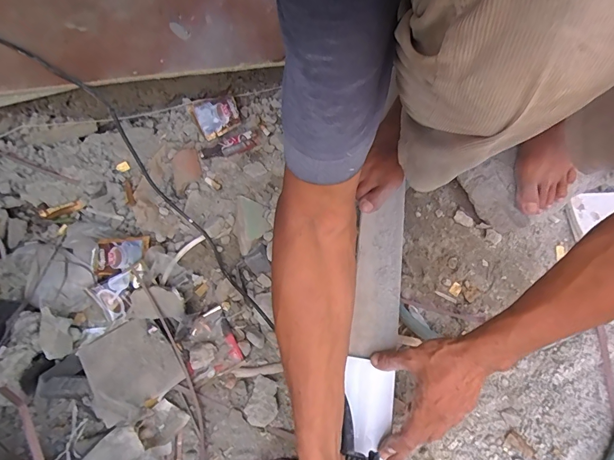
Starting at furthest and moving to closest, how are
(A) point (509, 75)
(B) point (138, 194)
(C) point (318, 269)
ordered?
(B) point (138, 194), (C) point (318, 269), (A) point (509, 75)

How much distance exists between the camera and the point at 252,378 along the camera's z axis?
23.23 inches

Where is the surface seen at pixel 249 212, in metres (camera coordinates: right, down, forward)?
(-0.102, -0.031, 0.640)

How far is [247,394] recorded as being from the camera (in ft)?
1.884

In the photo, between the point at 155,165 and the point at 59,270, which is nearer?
the point at 59,270

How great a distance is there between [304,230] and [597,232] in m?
0.277

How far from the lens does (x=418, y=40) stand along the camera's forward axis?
226 mm

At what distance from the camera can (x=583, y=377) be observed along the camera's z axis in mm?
556

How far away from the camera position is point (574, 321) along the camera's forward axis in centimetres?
34.6

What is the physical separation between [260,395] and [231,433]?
0.230 ft

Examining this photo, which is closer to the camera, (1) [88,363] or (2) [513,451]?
(2) [513,451]

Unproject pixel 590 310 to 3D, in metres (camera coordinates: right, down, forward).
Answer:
(0.263, 0.075, 0.333)

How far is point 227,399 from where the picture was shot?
576 mm

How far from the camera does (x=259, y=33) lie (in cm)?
60.4

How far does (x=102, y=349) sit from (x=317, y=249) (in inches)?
18.69

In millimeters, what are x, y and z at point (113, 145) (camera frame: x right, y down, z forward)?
(-358, -157, 665)

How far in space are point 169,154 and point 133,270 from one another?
0.724ft

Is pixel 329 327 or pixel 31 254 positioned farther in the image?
pixel 31 254

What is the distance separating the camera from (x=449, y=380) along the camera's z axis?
42.6 cm

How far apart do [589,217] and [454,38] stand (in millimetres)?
669

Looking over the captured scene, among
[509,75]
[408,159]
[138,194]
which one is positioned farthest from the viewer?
[138,194]

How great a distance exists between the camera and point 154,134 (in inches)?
27.15

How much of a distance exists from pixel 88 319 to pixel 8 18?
1.718 feet
